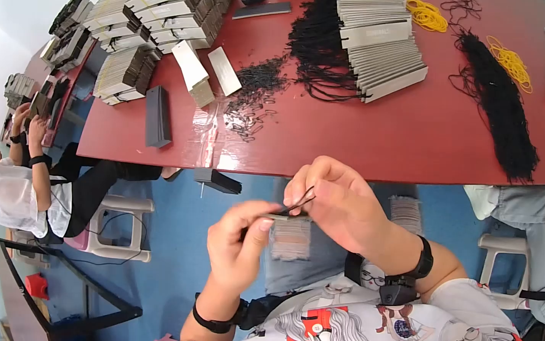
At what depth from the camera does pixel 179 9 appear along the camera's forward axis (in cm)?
30.9

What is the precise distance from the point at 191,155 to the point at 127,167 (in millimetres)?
689

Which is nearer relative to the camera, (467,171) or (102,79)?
(467,171)

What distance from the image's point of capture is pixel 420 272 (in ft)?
0.810

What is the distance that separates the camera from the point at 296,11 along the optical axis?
40.5 cm

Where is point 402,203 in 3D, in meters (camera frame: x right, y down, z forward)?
(0.315, 0.085, 0.507)

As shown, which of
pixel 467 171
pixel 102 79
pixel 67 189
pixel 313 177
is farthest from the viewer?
pixel 67 189

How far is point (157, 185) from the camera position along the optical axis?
4.047 ft

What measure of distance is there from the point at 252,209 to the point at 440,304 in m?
0.277

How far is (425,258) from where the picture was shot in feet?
0.795

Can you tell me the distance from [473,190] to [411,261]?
0.914 meters

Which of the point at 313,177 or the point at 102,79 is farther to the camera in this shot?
the point at 102,79

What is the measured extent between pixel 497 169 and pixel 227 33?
58.6 centimetres

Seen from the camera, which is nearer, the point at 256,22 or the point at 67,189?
the point at 256,22

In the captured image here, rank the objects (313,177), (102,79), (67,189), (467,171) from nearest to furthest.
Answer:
1. (313,177)
2. (467,171)
3. (102,79)
4. (67,189)

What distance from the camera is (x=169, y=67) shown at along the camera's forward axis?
17.63 inches

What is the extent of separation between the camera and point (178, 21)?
34.6 cm

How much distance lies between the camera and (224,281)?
23.3cm

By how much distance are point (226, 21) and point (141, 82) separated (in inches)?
9.09

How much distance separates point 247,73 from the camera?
1.248 feet

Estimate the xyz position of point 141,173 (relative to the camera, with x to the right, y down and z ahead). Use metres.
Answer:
(-0.626, 0.025, 0.994)

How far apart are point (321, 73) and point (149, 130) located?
0.310 m

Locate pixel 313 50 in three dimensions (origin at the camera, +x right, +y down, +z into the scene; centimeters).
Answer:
(7.1, -20.7, 36.4)
